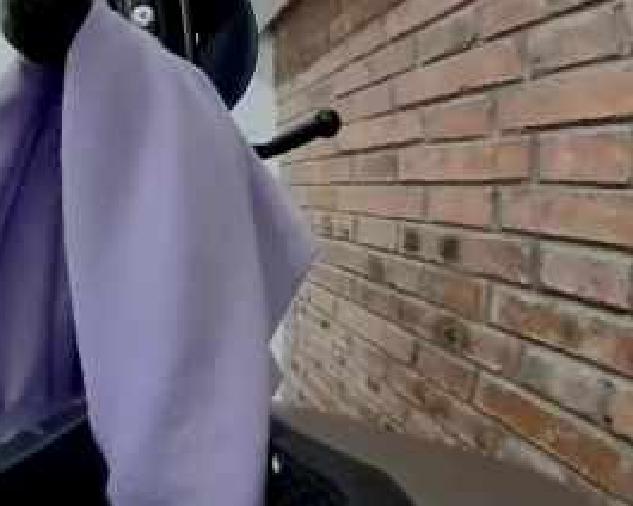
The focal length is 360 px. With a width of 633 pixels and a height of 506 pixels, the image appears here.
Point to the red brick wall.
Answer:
[615, 89]

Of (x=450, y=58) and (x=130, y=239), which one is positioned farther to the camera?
(x=450, y=58)

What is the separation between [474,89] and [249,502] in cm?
52.6

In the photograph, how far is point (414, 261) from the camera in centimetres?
61.7

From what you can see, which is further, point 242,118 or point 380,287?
point 242,118

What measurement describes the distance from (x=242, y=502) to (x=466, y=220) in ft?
1.656

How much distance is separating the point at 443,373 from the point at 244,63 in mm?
519

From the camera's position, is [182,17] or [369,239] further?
[369,239]

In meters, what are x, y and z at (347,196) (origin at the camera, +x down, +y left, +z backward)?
(-0.110, -0.063, -0.755)

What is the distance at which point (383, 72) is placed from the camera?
0.611 metres

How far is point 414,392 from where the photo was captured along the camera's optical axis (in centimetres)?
62.4

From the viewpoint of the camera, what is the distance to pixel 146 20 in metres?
0.151

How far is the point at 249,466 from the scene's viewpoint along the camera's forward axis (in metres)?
0.077

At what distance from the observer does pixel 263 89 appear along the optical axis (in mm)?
965

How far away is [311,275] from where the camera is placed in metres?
0.906

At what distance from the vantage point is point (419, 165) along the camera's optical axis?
1.913ft

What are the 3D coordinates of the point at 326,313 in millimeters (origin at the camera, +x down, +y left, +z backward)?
(137, -24, -863)

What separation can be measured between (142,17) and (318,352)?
83.2 cm
